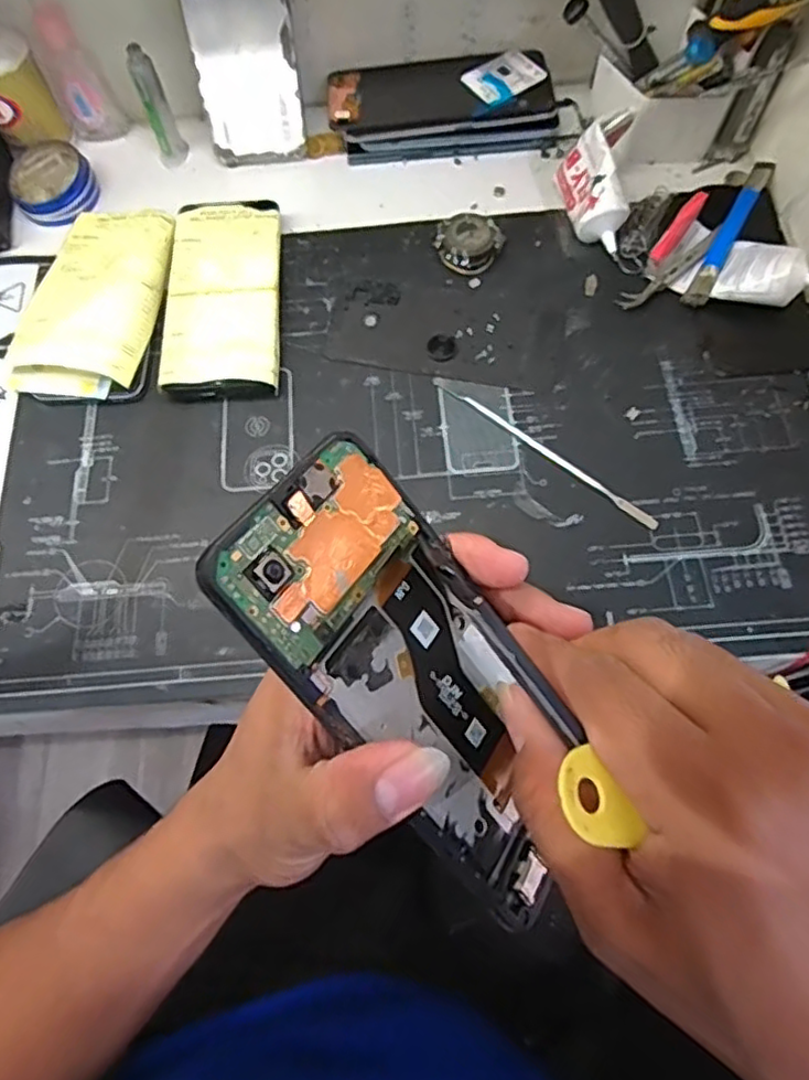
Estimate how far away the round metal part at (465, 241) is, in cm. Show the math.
Opposite edges: (433, 242), (504, 242)
Actual span across the line of sight ~ 5.2 cm
Span in the image = 504 - 433 = 71 px
Focal length ~ 680 px
Depth = focal length * actual span / span in the image = 680 * 5.2 / 71 = 49.8 cm
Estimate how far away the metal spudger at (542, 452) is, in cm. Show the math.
Opposite edges: (436, 380), (657, 528)
Actual span across the line of sight ~ 16.9 cm
Span in the image = sqrt((657 - 436)**2 + (528 - 380)**2) = 266 px
Depth = focal length * actual span / span in the image = 680 * 16.9 / 266 = 43.2 cm
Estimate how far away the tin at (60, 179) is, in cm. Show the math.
Opposite edges: (9, 185), (99, 185)
Actual span across the line of sight ~ 7.1 cm
Span in the image = 99 - 9 = 90 px
Depth = focal length * actual span / span in the image = 680 * 7.1 / 90 = 53.6 cm
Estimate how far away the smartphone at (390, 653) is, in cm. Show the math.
Opposite edges: (219, 535), (546, 898)
Actual span across the line of sight ~ 15.7 cm
Span in the image = sqrt((546 - 219)**2 + (898 - 535)**2) = 489 px
Depth = focal length * actual span / span in the image = 680 * 15.7 / 489 = 21.8 cm
